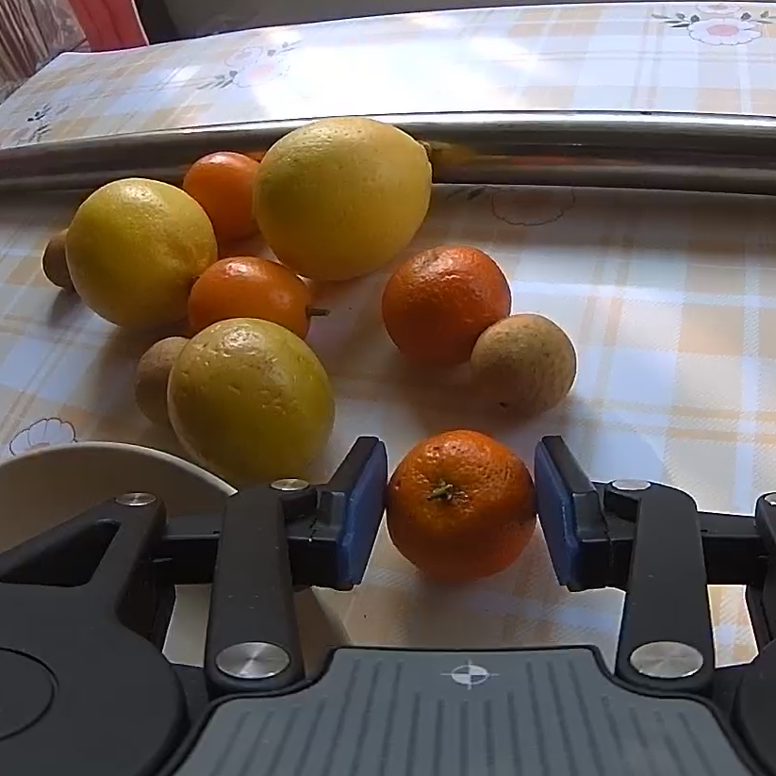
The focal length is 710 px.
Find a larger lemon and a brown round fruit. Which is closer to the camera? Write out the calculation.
Larger lemon: pixel (341, 196), depth ≈ 22.0 cm
Brown round fruit: pixel (522, 364), depth ≈ 18.3 cm
Compare the depths: 18.3 < 22.0
Closer: brown round fruit
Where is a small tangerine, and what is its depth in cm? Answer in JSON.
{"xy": [460, 503], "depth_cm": 13.1}
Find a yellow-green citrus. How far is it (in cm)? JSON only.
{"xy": [250, 398], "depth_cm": 17.5}
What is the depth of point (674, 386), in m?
0.192
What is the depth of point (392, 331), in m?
0.207
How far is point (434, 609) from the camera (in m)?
0.160
